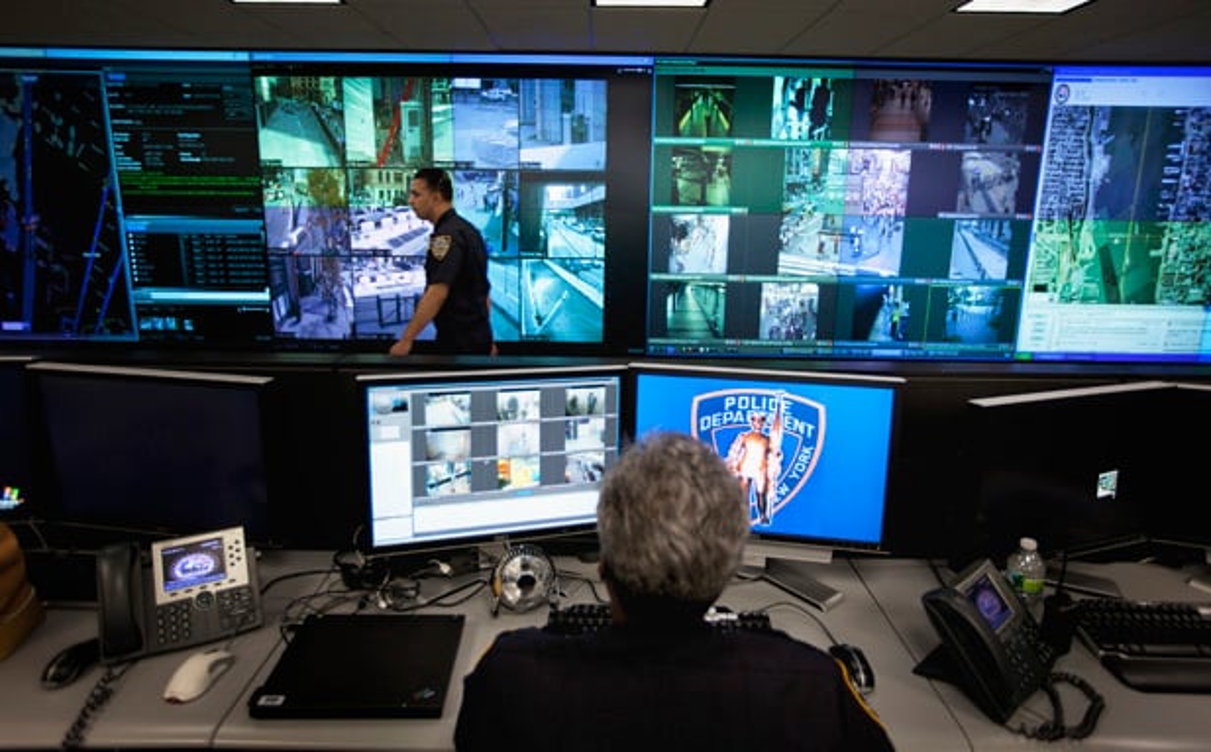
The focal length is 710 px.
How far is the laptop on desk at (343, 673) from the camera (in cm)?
125.8
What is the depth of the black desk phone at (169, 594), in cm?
136.6
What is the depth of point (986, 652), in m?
1.235
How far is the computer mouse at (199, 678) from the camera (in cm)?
122.7
